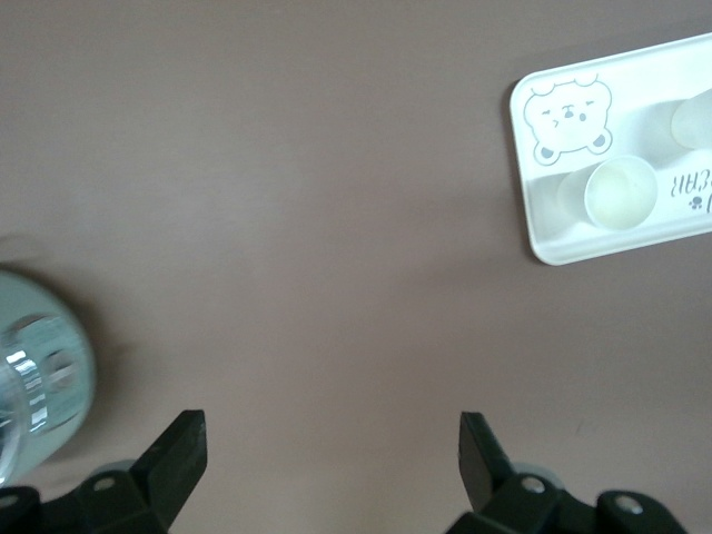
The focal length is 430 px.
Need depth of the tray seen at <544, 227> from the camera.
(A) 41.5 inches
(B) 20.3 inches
(B) 20.3 inches
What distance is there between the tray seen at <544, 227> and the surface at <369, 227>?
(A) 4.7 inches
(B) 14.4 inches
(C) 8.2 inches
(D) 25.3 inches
(C) 8.2 inches
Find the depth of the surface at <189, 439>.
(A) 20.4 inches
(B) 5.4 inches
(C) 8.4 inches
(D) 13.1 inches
(B) 5.4 inches
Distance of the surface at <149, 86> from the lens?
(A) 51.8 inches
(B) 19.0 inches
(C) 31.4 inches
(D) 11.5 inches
(B) 19.0 inches
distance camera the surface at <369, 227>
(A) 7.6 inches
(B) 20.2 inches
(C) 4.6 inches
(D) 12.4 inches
(B) 20.2 inches
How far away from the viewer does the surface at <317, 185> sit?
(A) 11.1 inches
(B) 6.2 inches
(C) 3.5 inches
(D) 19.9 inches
(D) 19.9 inches
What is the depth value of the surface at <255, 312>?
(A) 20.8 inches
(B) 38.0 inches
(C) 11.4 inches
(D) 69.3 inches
(A) 20.8 inches
